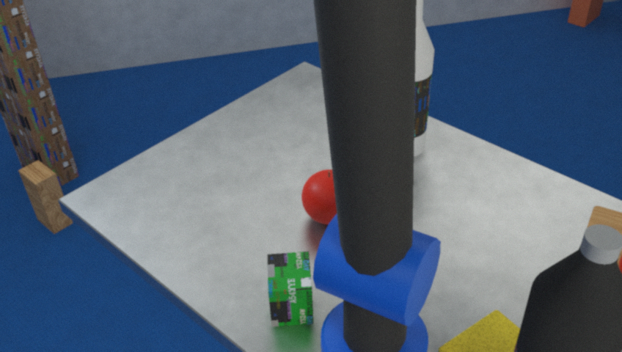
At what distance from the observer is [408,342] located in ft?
2.626

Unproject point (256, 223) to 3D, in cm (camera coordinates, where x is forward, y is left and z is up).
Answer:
(102.1, 8.4, -7.2)

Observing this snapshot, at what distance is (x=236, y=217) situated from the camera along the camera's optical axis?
1.033m

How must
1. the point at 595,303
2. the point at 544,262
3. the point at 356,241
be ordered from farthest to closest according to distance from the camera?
1. the point at 544,262
2. the point at 356,241
3. the point at 595,303

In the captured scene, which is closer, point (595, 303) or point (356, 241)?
point (595, 303)

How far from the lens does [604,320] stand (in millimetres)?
553

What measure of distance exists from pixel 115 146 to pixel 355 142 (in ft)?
7.614

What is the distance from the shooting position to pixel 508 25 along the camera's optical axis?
3.435 metres

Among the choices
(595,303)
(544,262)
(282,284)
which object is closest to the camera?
(595,303)

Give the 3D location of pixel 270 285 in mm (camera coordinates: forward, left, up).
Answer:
(832, 51, -137)

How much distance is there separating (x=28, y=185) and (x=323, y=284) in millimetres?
1793

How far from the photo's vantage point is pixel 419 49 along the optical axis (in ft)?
3.330

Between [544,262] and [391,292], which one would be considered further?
[544,262]

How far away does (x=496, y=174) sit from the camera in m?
1.095

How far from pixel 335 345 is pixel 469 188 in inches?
15.61

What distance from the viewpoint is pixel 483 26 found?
343.1cm

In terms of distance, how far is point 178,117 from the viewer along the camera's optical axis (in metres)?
2.867

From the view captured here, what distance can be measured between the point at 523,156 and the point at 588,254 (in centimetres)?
213.2

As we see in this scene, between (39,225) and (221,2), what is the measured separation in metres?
1.357

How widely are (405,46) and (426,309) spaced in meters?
0.481

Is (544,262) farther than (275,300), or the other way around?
(544,262)

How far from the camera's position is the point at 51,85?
3108 mm

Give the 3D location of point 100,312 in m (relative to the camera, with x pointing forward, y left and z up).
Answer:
(2.050, 0.646, -0.418)
